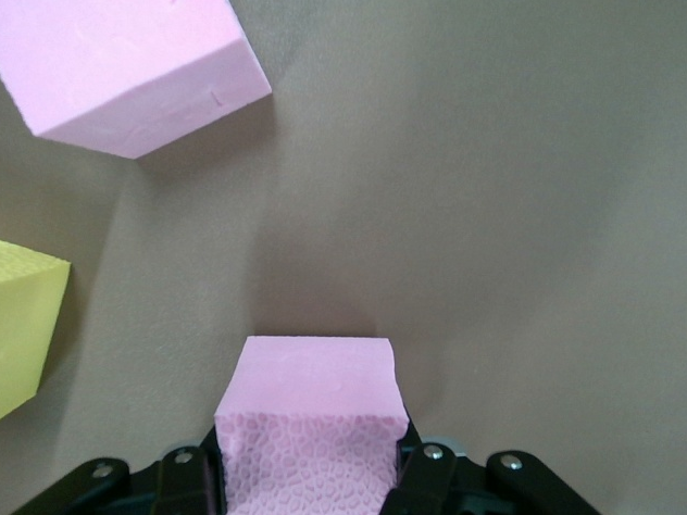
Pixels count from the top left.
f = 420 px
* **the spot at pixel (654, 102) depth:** 0.17 m
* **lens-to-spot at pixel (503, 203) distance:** 0.18 m
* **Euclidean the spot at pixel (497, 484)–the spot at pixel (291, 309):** 0.10 m
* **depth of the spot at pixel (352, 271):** 0.18 m
